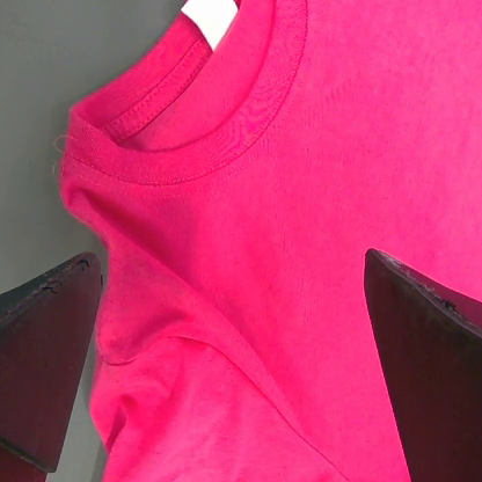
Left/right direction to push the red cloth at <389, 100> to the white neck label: left.
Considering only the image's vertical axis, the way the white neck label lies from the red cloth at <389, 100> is up.
